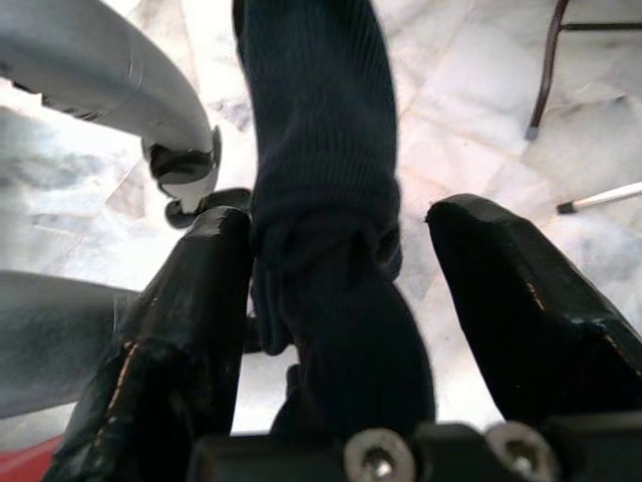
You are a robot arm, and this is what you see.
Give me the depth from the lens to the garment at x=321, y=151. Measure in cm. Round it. The depth is 9 centimetres.
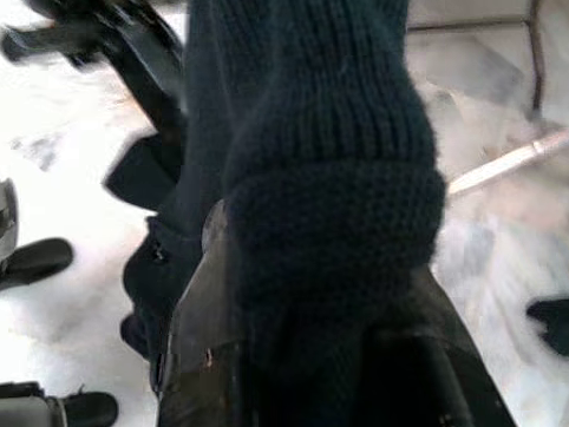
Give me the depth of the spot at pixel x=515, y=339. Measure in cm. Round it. The depth is 91 centimetres.
